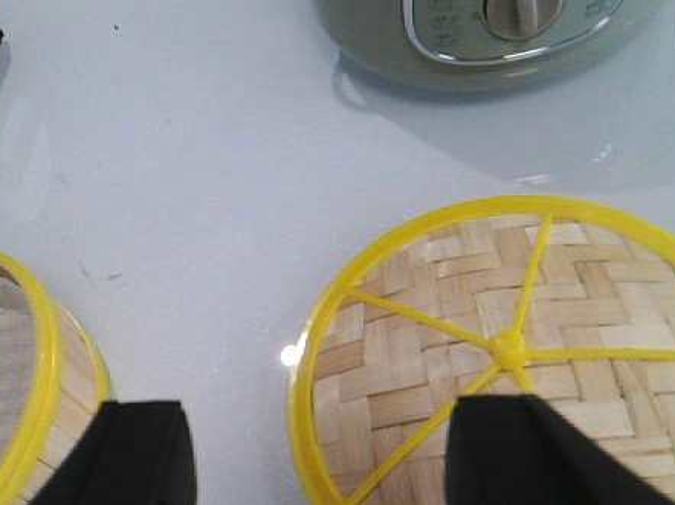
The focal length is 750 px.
Q1. How much farther into the scene does the surface at [113, 73] lie than the surface at [600, 441], in centimeters?
A1. 27.8 cm

Q2. How far does the surface at [541, 434] lie from the point of view of this shot, in centimeters?
A2. 10.0 cm

Q3. Now determine: the surface at [425, 459] or the surface at [454, 437], which is farther from the camera?
A3. the surface at [425, 459]

Q4. the surface at [626, 266] vs the surface at [629, 431], which is further away
A4. the surface at [626, 266]

